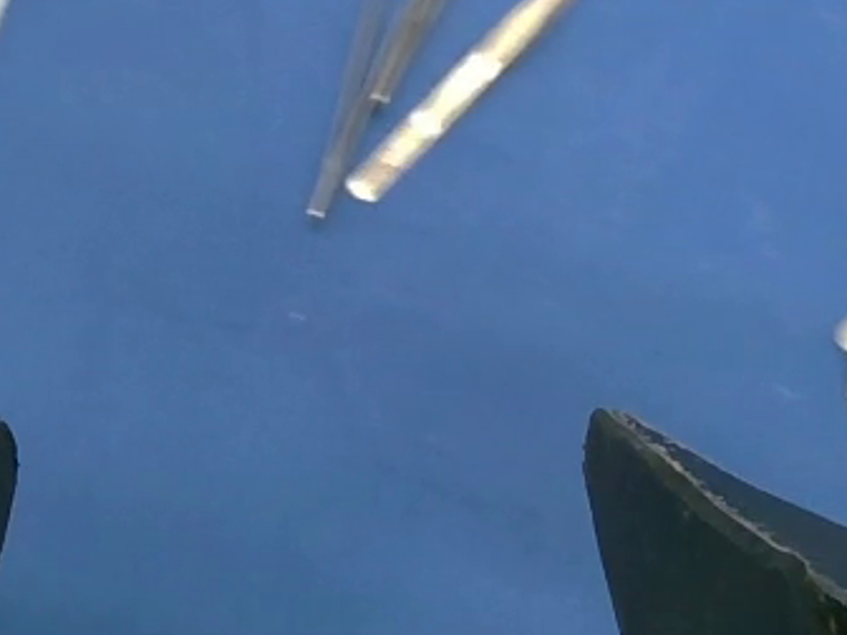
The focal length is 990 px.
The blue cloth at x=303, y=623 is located 0.179 meters from the end effector's fingertips.
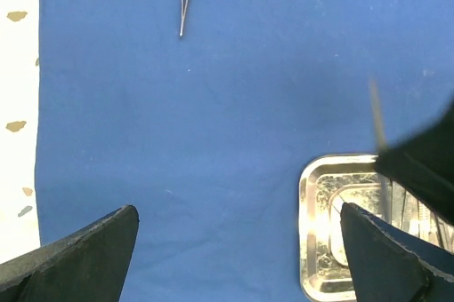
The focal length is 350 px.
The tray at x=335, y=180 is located 0.252 meters from the end effector's fingertips.
